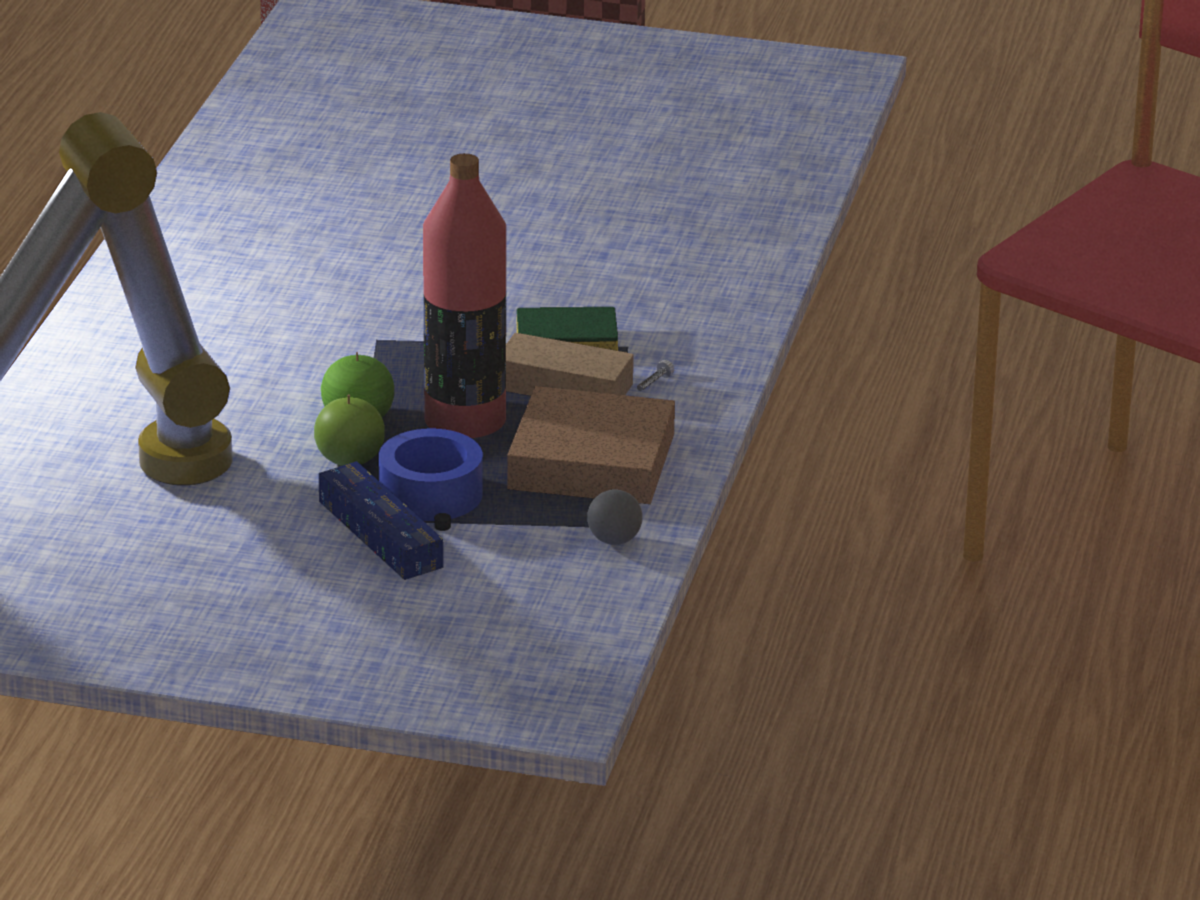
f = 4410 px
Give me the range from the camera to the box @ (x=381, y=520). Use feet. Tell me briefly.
Around 14.8ft.
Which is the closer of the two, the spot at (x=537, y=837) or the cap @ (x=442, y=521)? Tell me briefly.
The nearer one is the cap @ (x=442, y=521).
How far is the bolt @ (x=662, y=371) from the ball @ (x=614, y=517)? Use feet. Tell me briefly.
Roughly 1.2ft.
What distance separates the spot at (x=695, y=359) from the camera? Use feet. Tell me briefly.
The camera is 16.0ft from the spot at (x=695, y=359).
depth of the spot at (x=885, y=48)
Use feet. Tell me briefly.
24.7ft or so.
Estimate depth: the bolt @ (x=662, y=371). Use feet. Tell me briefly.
Somewhere near 15.8ft.
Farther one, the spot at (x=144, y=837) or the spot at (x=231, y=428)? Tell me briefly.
The spot at (x=144, y=837) is more distant.
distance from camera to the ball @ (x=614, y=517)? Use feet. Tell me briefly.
Close to 14.8ft.
